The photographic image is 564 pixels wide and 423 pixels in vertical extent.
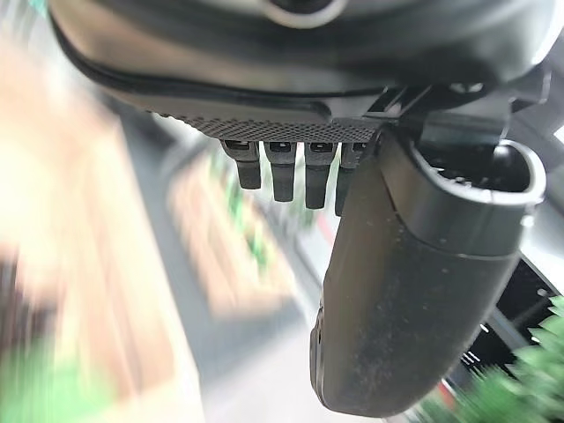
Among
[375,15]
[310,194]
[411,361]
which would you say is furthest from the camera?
[310,194]

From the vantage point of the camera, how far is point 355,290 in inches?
2.87

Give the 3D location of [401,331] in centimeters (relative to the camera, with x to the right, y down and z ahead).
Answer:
(2.5, 2.7, 6.6)

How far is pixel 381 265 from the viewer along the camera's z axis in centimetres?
6.2

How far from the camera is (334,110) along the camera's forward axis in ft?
0.18

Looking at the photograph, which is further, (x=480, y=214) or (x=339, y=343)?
(x=339, y=343)

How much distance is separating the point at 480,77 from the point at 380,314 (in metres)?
0.05

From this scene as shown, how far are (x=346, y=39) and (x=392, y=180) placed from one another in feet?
0.09

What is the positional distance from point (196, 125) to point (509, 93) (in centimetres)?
7.3

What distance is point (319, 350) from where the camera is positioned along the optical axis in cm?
9.7

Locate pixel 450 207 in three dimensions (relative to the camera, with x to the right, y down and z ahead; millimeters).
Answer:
(27, -2, 47)

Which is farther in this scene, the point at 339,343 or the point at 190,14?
the point at 339,343

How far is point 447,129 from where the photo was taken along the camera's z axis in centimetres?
5.2

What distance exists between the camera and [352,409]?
94mm

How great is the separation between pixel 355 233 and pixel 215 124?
51 mm

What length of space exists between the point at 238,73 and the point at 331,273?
0.06m

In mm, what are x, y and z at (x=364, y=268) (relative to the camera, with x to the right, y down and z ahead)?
(17, 12, 68)

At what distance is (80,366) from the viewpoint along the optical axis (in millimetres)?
299

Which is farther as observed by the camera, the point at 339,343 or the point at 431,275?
the point at 339,343

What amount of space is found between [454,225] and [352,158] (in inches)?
3.20

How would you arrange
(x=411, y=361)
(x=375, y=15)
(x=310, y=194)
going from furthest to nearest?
1. (x=310, y=194)
2. (x=411, y=361)
3. (x=375, y=15)

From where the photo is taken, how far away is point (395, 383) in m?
0.08

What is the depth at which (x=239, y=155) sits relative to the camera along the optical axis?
136 millimetres
